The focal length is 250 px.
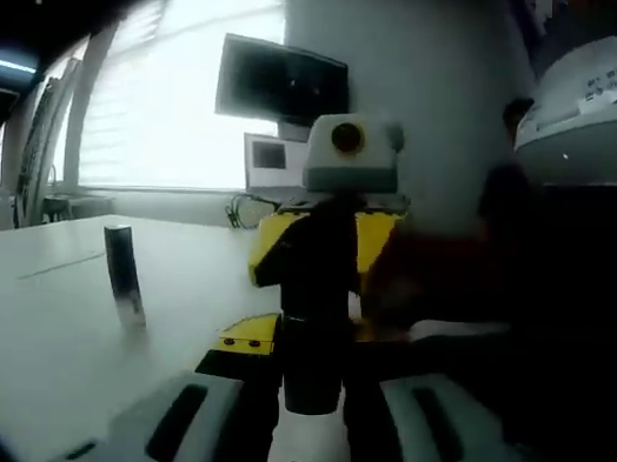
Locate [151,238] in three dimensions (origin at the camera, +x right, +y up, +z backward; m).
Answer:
(-0.489, -0.032, -0.668)

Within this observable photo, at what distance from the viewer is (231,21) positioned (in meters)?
1.115

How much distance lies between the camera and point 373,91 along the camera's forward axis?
41.02 inches

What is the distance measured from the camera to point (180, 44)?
1185 mm

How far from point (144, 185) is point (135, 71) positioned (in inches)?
36.95

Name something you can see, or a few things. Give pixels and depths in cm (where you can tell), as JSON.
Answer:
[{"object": "monitor", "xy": [280, 80], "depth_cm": 87.6}, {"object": "white table", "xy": [24, 336]}, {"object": "slim cosmetic bottle", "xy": [124, 272], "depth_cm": 22.1}]

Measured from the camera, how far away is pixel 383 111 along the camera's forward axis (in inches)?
41.42

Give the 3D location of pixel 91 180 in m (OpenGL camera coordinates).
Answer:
(-1.838, 0.374, -1.476)

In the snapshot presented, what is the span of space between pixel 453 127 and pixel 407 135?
0.823 ft

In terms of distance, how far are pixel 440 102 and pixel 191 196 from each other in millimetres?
1442

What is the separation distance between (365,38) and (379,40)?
76 mm

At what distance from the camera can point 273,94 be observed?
0.880m

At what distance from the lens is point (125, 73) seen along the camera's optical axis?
4.187 feet

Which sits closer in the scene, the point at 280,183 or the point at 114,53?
the point at 280,183

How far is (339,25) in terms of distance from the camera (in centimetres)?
100.2

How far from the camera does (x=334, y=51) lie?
1041mm

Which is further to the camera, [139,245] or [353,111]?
[353,111]
